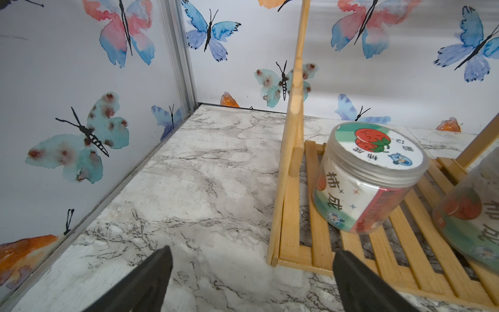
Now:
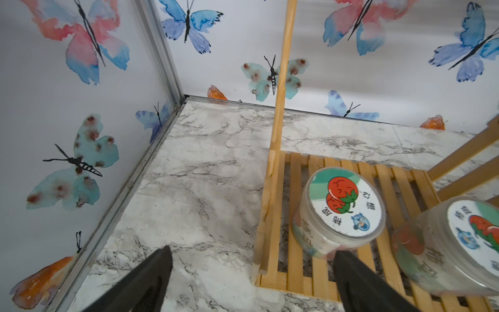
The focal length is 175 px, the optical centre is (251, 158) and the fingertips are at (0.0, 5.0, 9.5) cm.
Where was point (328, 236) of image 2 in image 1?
[363, 176]
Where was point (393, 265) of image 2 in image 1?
[443, 245]
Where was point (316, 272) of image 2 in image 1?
[348, 248]
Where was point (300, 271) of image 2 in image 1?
[328, 245]
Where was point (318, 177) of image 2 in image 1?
[342, 127]
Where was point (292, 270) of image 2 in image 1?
[318, 243]
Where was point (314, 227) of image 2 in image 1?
[345, 171]
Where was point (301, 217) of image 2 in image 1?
[326, 172]
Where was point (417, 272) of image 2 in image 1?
[478, 244]
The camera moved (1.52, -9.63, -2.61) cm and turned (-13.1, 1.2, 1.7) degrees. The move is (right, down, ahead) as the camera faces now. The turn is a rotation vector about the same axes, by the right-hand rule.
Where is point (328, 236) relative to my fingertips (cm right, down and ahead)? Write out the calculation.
In image 1: (363, 176)
Lens distortion: small
With the camera's turn undone = (363, 176) rotated by (13.1, -1.2, -1.7) degrees = (358, 133)
Shift in y = 133 - 236 = -103 px
Pixels from centre = 133 - 158 = -25 px
Depth = (focal length * move down - pixels from centre * move ahead) / shift = (175 * (-9.63) - (-25) * (-2.61)) / (-103) = (-1685.25 - 65.25) / (-103) = -1750.5 / (-103) = 17.0 cm
Right of the camera: about 7.4 cm
Down from the camera: about 7.1 cm
From the fingertips = (right, down, depth) - fingertips = (7.4, 7.1, 17.0) - (0.0, 5.0, 9.5) = (7.4, 2.1, 7.5) cm
Between the fingers? no
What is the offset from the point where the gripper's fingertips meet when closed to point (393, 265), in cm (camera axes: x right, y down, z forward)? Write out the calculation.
In image 1: (443, 245)
Lens distortion: small
With the camera's turn undone = (443, 245) rotated by (13.1, -1.2, -1.7) degrees = (423, 193)
Shift in y = 193 - 265 = -72 px
Pixels from centre = 193 - 158 = 35 px
Depth = (focal length * move down - pixels from centre * move ahead) / shift = (175 * (-9.63) - 35 * (-2.61)) / (-72) = (-1685.25 - (-91.35)) / (-72) = -1593.9 / (-72) = 22.1 cm
Right of the camera: about 17.9 cm
Down from the camera: about 12.6 cm
From the fingertips = (right, down, depth) - fingertips = (17.9, 12.6, 22.1) - (0.0, 5.0, 9.5) = (17.9, 7.6, 12.6) cm
Between the fingers? no
